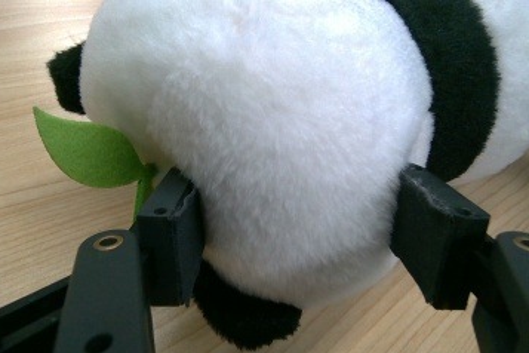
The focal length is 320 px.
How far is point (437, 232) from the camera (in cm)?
7.2
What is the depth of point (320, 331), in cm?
14.4
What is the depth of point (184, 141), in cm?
8.7
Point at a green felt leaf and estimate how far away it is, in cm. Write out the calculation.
Location: (88, 152)
Edge pixels: (74, 180), (108, 128)
Span in the image = √((108 - 74)² + (180 - 128)²) = 62 px
Physical span ≈ 2.0 cm
Distance from the camera = focal length · physical span / span in the image = 320 · 2.0 / 62 = 10.3 cm
